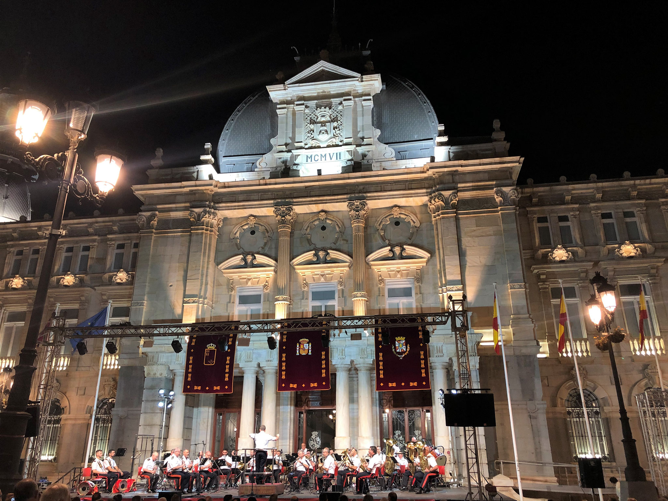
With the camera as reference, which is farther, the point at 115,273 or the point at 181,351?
the point at 115,273

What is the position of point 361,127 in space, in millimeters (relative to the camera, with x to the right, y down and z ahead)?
(1530, -6773, 29156)

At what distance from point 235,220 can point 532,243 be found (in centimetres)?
1614

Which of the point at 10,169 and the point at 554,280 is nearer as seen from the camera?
the point at 10,169

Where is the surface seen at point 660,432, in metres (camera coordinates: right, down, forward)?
(11.56, 6.41, 18.78)

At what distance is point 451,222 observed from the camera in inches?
1037

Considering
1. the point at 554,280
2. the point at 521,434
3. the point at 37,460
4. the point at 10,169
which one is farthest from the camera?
the point at 554,280

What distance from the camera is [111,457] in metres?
20.7

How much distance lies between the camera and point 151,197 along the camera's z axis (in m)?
29.4

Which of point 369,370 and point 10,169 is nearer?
point 10,169

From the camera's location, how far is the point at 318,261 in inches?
1069

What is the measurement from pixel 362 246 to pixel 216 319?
27.5 ft

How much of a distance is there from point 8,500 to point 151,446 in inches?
686

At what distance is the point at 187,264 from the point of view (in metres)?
27.7

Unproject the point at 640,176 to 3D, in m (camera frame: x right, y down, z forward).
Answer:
(16.41, -3.94, 28.45)

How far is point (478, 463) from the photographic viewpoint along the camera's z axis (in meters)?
15.2

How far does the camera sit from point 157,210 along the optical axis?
2906 cm

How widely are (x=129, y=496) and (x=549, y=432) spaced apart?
61.7ft

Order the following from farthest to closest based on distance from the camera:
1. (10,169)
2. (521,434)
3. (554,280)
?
(554,280) → (521,434) → (10,169)

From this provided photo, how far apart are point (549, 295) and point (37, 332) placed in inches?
969

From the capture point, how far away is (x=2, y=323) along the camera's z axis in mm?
32188

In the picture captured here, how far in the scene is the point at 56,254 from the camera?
1332 inches

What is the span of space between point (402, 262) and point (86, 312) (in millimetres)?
19129
